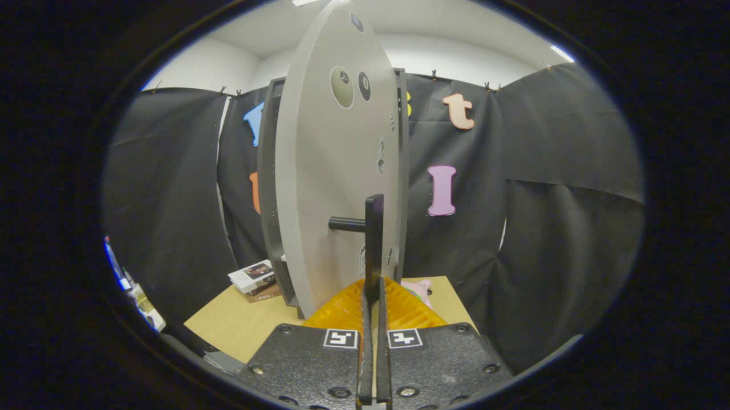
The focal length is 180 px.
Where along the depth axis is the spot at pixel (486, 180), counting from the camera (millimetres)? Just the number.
819
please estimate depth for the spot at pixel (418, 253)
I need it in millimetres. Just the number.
942
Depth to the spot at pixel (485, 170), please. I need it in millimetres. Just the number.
814
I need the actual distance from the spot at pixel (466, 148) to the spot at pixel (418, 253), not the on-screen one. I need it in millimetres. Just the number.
690
